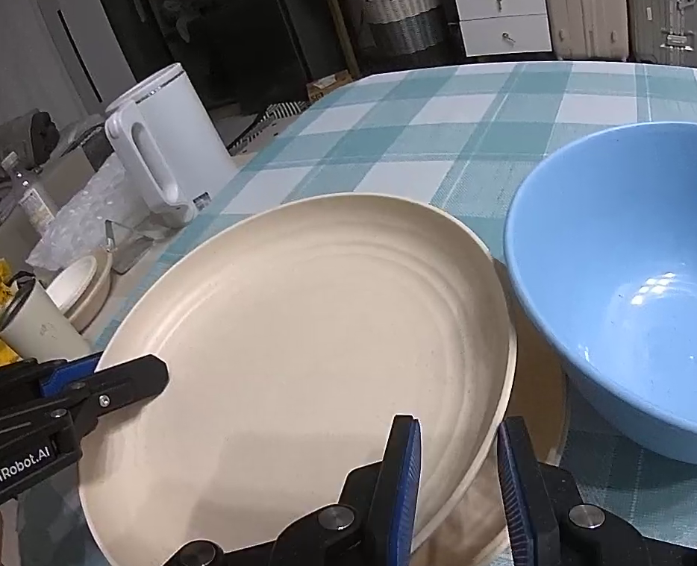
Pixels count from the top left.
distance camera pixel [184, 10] 223.6 centimeters
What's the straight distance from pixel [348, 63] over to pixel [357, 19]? 24.5 centimeters
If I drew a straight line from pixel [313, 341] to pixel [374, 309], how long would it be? 3.4 centimeters
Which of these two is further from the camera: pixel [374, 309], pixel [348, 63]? pixel [348, 63]
